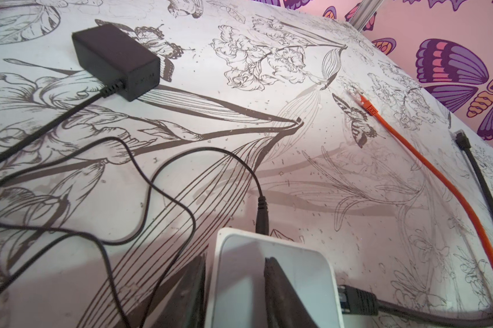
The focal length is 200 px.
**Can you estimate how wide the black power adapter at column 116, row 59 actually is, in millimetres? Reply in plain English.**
Side to side, the width of the black power adapter at column 116, row 59 is about 39 millimeters.

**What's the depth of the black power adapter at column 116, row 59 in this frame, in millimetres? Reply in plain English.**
The distance from the camera to the black power adapter at column 116, row 59 is 137 millimeters.

